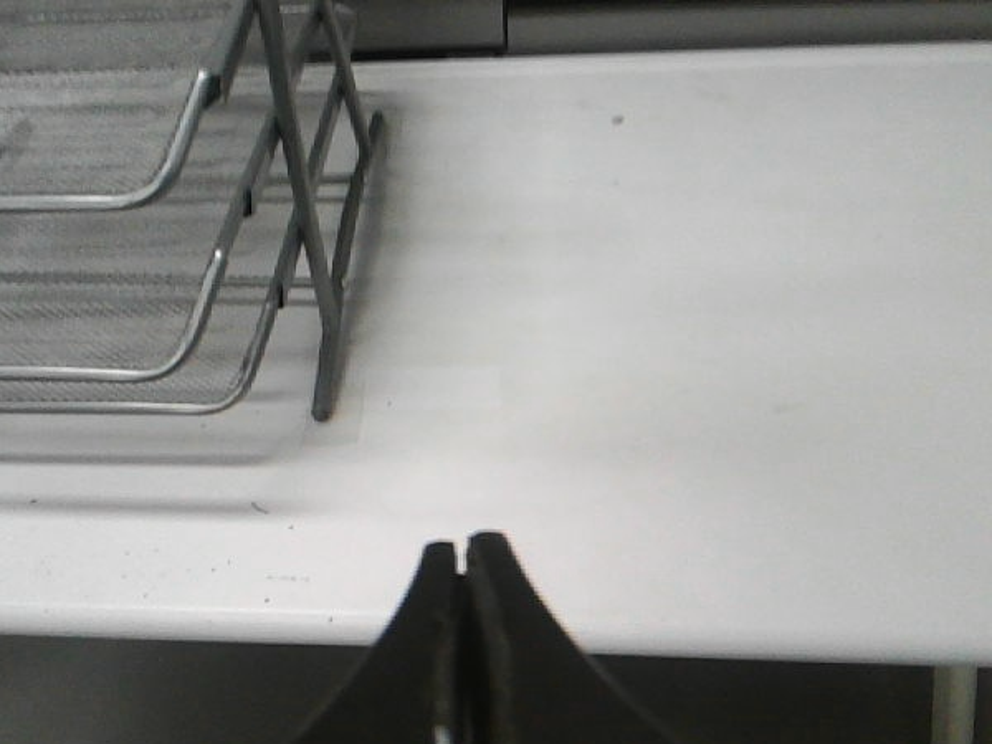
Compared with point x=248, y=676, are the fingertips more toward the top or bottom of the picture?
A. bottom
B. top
B
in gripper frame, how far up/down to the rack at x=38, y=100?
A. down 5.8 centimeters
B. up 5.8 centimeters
B
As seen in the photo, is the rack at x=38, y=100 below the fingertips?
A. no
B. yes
A
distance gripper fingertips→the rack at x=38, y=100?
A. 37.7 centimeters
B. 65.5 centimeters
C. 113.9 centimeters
A
